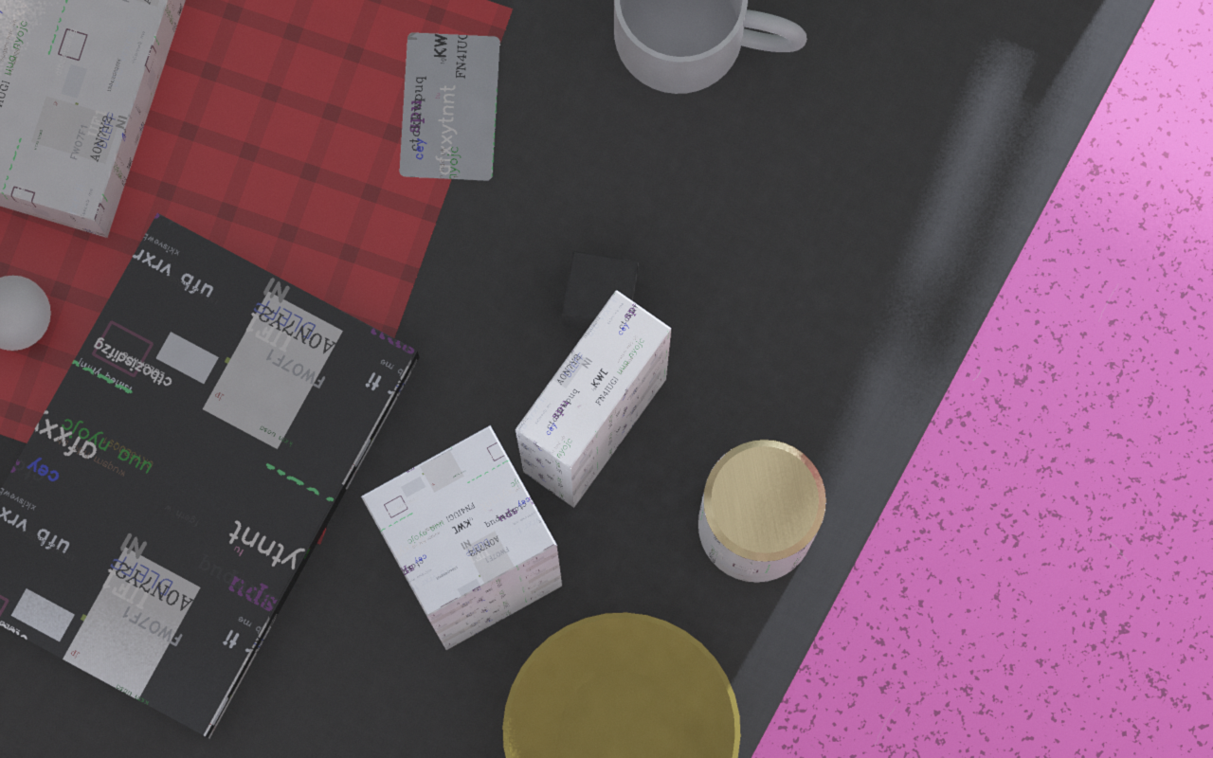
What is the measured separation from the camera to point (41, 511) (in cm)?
201.9

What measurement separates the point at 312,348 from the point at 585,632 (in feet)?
0.739

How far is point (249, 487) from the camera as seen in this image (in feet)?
6.631

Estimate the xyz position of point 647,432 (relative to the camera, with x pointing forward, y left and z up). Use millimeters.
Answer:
(2050, -24, -31)

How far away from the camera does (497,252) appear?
6.781 feet

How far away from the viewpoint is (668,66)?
2.020 meters

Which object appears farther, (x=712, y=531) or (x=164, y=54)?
(x=164, y=54)

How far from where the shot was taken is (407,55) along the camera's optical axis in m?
2.083

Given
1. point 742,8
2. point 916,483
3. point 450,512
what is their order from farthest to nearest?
1. point 916,483
2. point 742,8
3. point 450,512

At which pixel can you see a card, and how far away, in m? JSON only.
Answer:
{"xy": [449, 106], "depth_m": 2.079}

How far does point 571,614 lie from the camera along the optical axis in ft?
6.674

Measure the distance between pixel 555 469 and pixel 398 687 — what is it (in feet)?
0.615

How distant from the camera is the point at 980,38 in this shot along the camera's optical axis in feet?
6.845

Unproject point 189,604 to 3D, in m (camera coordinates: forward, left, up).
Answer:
(2.011, 0.235, -0.127)

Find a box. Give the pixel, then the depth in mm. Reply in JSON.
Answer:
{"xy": [594, 399], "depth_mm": 1876}

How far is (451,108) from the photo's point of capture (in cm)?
207.8

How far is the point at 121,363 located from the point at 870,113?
45.7 cm

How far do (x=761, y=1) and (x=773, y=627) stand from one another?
36.8 centimetres

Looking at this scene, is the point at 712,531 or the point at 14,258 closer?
the point at 712,531
